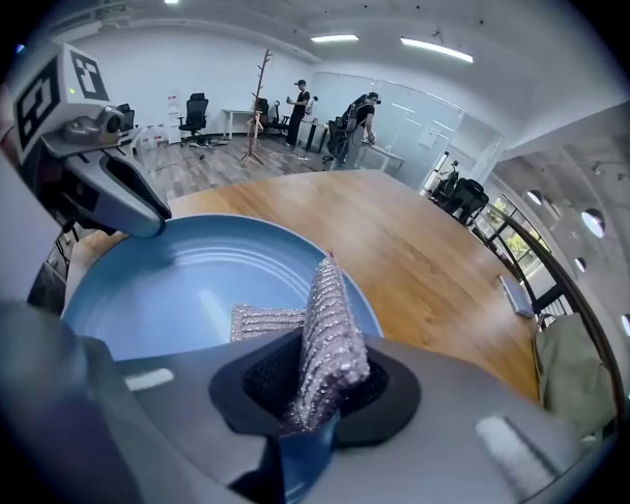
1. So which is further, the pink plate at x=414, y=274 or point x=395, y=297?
can't see any pink plate
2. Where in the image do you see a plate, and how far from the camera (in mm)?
x=183, y=282, 117 mm
